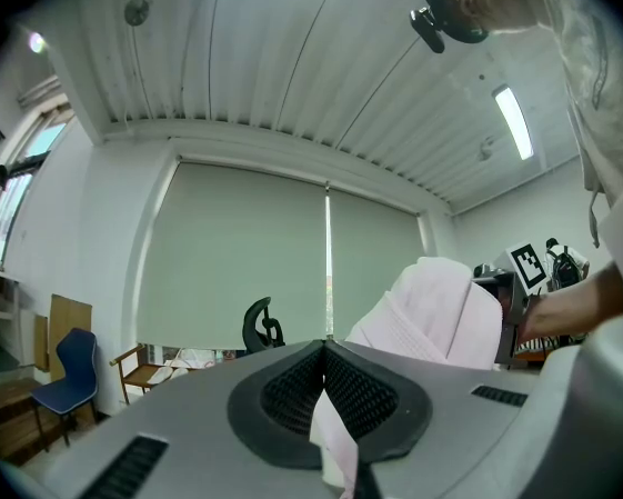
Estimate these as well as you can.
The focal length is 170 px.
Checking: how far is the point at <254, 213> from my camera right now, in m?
Approximately 1.67 m.
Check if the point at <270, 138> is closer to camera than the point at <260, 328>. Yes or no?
No
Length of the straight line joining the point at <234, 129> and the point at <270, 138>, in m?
They're about 0.41 m apart.
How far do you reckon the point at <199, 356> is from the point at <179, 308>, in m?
Around 0.45 m, point to point.
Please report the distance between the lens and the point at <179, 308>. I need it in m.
Its depth is about 1.19 m.
